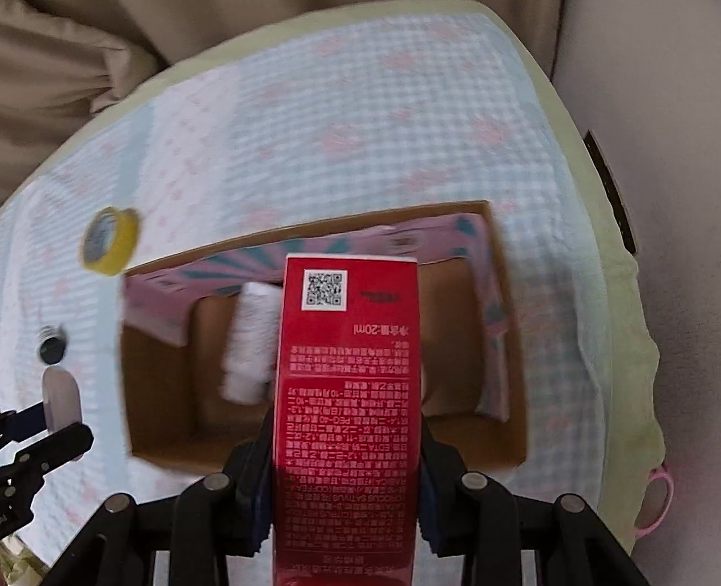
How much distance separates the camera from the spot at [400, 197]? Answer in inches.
approx. 12.6 inches
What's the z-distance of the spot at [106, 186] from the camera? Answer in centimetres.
approx. 44.1 centimetres
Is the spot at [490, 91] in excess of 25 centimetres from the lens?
yes
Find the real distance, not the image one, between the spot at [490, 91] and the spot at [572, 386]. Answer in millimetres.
approx. 329 millimetres
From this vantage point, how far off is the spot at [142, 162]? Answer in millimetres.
approx. 428 millimetres
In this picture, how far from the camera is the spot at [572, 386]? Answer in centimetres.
approx. 24.9 centimetres
